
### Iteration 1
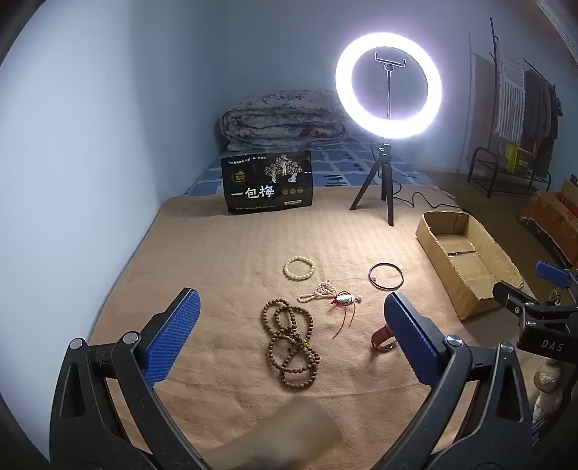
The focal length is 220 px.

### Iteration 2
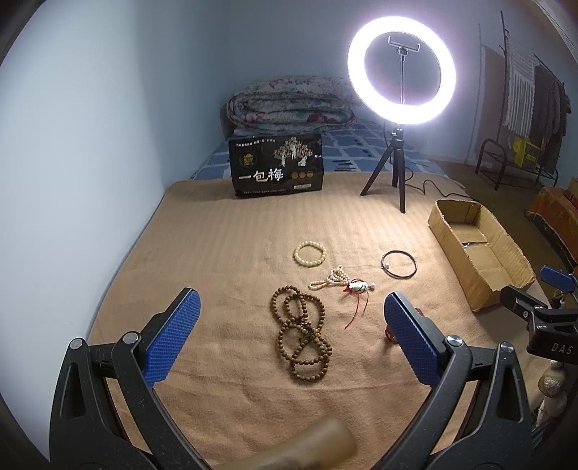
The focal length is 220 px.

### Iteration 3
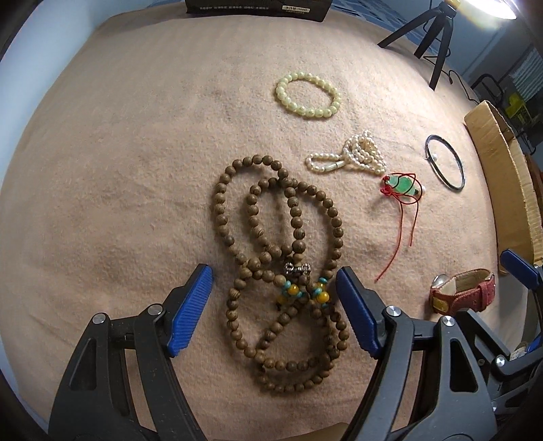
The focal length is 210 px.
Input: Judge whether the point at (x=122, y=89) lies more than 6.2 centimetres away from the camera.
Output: yes
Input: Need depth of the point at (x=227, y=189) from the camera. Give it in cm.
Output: 12.6 centimetres
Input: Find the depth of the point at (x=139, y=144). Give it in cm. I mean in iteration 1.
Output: 48.1 centimetres
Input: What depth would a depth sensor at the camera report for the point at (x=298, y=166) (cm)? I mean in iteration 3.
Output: 13.7 centimetres
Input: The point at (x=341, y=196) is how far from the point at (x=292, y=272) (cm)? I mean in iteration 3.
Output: 6.1 centimetres
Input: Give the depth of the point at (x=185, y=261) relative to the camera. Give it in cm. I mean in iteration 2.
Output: 39.3 centimetres
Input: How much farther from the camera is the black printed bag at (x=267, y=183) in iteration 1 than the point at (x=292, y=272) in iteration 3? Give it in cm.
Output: 45.6 centimetres
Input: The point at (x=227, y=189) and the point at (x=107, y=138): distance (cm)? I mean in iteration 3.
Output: 12.0 centimetres
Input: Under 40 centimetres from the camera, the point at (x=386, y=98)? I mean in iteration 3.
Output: yes
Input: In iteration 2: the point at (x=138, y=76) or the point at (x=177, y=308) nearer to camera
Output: the point at (x=177, y=308)
